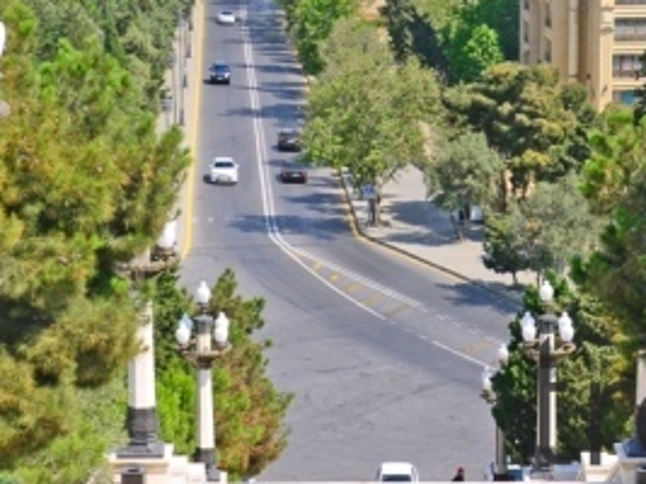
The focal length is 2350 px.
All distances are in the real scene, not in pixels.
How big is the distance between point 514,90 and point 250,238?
8934mm

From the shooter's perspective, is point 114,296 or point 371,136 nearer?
point 114,296

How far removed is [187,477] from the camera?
30.7 m

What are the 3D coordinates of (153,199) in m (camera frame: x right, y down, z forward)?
(-1.73, -0.43, 24.11)

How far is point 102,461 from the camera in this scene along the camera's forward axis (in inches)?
992

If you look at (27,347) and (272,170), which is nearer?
(27,347)

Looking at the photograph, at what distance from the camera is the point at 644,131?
20688 mm

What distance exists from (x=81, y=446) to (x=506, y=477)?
496 inches

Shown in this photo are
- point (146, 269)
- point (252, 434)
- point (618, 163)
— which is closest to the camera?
point (618, 163)

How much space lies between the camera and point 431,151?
7395 centimetres

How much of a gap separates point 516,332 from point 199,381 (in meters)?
6.68

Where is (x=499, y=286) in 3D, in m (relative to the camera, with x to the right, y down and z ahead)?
(4.82, 1.22, 64.23)

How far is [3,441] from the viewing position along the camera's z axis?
21.2 metres

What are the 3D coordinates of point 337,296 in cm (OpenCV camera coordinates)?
(39, 144, 6240)

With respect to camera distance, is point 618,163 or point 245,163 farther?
point 245,163

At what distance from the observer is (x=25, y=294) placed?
21.7m

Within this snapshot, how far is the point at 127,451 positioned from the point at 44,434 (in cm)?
651

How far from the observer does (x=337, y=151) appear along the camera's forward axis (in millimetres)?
70707

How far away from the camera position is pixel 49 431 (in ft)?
71.1

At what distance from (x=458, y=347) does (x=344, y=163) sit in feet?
47.4

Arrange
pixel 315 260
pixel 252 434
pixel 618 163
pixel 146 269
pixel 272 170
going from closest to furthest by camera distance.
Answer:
pixel 618 163 < pixel 146 269 < pixel 252 434 < pixel 315 260 < pixel 272 170

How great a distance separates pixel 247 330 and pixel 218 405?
411cm

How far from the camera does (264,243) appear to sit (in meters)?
68.5
